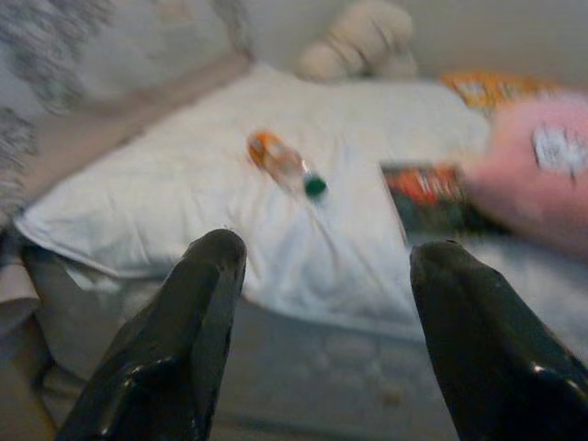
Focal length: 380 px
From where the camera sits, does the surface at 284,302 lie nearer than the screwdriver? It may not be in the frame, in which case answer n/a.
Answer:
n/a
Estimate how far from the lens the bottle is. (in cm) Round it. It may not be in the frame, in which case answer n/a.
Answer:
59 centimetres
